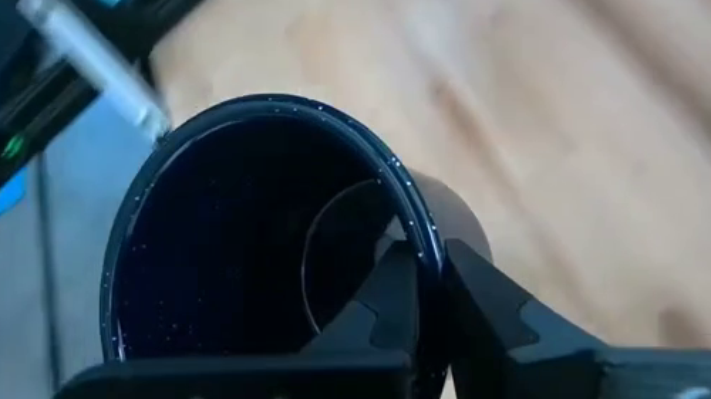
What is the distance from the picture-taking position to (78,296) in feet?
6.128

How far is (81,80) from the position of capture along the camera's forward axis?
0.511 meters

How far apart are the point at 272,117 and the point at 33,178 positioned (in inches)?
104.51

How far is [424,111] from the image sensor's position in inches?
11.95

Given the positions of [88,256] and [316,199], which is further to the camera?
[88,256]

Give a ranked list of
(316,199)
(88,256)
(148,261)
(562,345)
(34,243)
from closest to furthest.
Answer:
(562,345), (148,261), (316,199), (88,256), (34,243)

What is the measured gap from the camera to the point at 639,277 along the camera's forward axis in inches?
8.59

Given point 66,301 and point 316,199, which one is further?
point 66,301

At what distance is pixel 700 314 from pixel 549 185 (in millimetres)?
93

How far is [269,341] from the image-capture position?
150mm

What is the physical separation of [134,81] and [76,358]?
5.638ft

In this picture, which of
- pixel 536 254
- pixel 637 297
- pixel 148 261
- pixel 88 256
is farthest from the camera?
pixel 88 256

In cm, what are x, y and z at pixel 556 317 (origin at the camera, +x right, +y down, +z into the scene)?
(3.0, 1.8, 6.8)

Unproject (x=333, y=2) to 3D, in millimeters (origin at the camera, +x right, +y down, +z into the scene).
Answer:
(-18, -162, 373)

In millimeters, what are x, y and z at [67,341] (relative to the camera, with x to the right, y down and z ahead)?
(-1090, 538, 1834)

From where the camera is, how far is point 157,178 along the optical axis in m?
0.122

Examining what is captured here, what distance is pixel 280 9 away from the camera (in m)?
0.404

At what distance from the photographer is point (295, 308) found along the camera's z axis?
6.20 inches

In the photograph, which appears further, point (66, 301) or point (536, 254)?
point (66, 301)

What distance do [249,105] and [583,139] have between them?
0.204 meters

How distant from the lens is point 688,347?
20.2 centimetres

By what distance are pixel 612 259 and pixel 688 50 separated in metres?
0.120

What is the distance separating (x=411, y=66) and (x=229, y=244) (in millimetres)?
217
